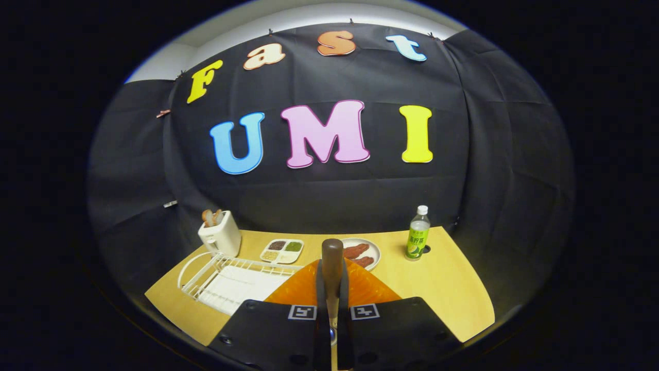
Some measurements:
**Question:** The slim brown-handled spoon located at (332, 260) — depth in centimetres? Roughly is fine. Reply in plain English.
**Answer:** The estimated depth of the slim brown-handled spoon located at (332, 260) from the camera is 10 cm.

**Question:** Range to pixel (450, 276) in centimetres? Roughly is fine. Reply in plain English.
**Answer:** The range from the camera to pixel (450, 276) is 35 cm.

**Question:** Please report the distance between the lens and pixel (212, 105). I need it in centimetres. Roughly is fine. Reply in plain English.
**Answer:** The depth of pixel (212, 105) is 59 cm.

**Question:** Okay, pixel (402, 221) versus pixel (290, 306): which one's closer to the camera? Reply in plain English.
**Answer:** Weighing pixel (402, 221) against pixel (290, 306) for camera distance, the nearer is pixel (290, 306).

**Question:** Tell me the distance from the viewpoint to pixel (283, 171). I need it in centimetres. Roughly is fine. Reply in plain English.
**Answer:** Pixel (283, 171) appears at a camera distance of 71 cm.

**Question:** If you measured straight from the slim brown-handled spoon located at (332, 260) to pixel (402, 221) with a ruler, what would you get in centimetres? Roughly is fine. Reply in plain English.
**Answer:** The straight-line distance between the slim brown-handled spoon located at (332, 260) and pixel (402, 221) is 75 cm.

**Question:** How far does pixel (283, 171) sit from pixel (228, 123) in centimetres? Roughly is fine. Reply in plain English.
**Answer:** The vector from pixel (228, 123) to pixel (283, 171) has a length of 40 cm.

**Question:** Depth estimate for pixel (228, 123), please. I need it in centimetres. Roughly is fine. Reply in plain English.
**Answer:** From the lens, pixel (228, 123) is about 63 cm away.

